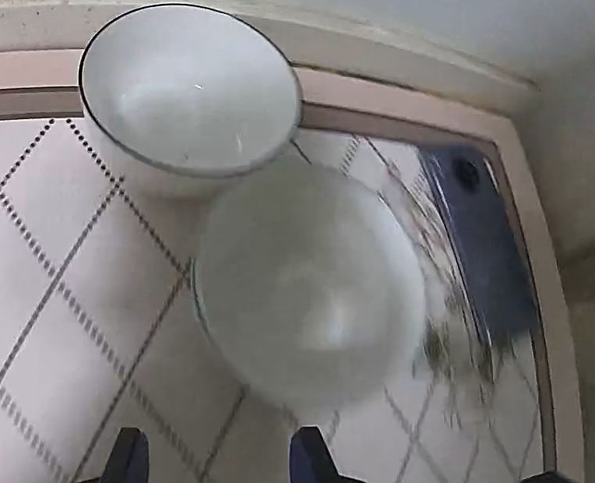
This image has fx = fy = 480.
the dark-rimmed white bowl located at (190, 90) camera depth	27.3 centimeters.
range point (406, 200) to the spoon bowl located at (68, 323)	Not in this picture.
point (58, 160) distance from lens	23.5 centimeters.
